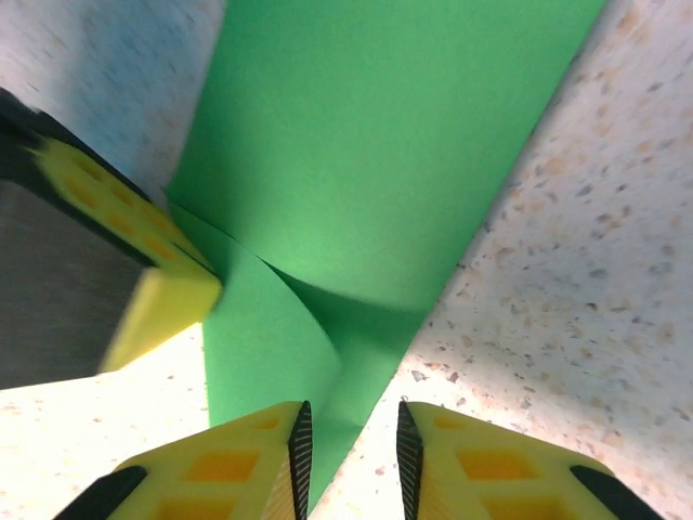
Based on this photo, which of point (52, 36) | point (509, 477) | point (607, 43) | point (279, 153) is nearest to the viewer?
point (509, 477)

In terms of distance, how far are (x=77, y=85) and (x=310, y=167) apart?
104 mm

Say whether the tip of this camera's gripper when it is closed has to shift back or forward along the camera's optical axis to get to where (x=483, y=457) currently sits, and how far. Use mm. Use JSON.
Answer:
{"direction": "back", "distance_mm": 24}

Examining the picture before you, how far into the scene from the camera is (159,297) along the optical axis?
0.110 metres

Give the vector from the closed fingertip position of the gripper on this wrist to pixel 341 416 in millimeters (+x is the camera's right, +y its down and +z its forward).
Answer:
(-3, 13, 40)

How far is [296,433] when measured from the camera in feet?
0.241

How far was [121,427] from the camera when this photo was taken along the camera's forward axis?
0.171 meters

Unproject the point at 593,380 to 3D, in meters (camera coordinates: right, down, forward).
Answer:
(0.062, 0.029, 0.106)

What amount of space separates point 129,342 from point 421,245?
83 millimetres

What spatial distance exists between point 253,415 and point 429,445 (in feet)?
0.111

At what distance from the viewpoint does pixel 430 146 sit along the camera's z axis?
0.114m

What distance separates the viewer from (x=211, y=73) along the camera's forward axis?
0.136 metres

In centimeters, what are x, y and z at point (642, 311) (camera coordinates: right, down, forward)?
(7.1, 1.1, 10.1)

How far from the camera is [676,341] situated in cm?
9.9

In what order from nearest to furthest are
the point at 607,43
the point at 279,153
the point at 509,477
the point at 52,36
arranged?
1. the point at 509,477
2. the point at 607,43
3. the point at 279,153
4. the point at 52,36

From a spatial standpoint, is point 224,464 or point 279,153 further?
point 279,153

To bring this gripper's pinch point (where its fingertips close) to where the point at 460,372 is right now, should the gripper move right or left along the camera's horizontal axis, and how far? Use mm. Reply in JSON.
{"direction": "right", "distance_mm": 30}

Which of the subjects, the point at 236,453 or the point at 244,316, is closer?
the point at 236,453

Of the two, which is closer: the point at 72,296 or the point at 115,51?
the point at 72,296

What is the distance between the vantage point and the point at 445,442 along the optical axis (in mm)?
70

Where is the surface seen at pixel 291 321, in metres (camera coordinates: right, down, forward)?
(-0.018, 0.018, 0.135)

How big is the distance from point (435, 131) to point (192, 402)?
126 millimetres

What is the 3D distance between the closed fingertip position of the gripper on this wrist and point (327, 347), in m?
0.041

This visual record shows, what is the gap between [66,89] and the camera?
6.33 inches

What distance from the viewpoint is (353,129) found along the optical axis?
121 mm

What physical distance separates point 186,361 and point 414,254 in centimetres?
9.3

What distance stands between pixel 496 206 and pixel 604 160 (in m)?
0.026
